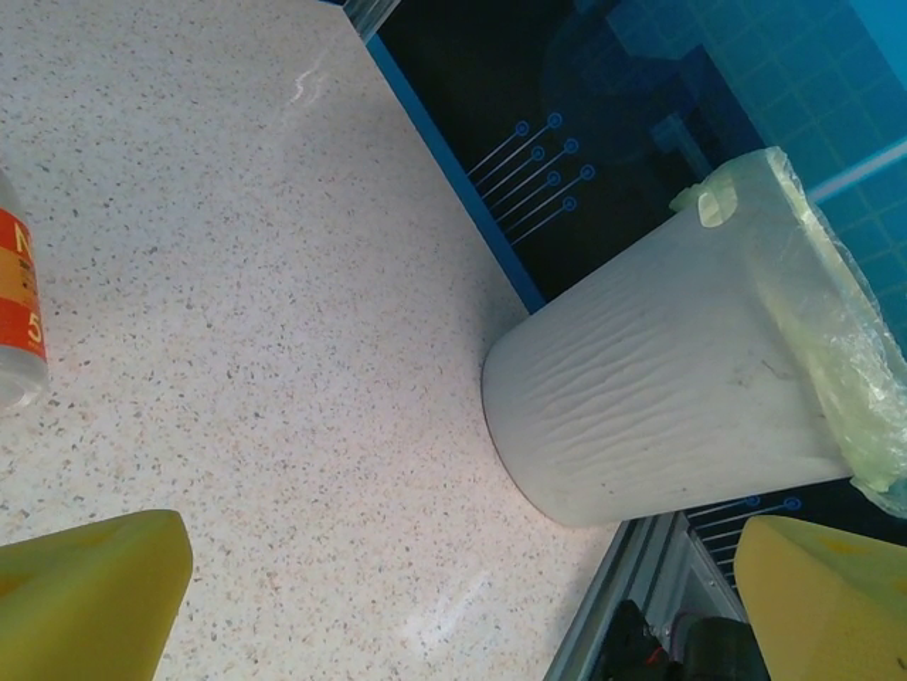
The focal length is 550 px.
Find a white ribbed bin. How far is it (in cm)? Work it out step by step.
Location: (666, 399)
Endpoints: (497, 342), (888, 330)
Size in pixels = √((888 - 497)² + (342 - 330)²) = 391 px
Actual size ≈ 31.2 cm
Depth = focal length × actual size / size in pixels = 550 × 31.2 / 391 = 43.9 cm
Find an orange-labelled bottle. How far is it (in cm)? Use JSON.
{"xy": [16, 314], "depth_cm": 24.2}
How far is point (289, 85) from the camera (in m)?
0.542
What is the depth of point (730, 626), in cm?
41.2
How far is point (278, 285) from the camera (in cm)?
42.2
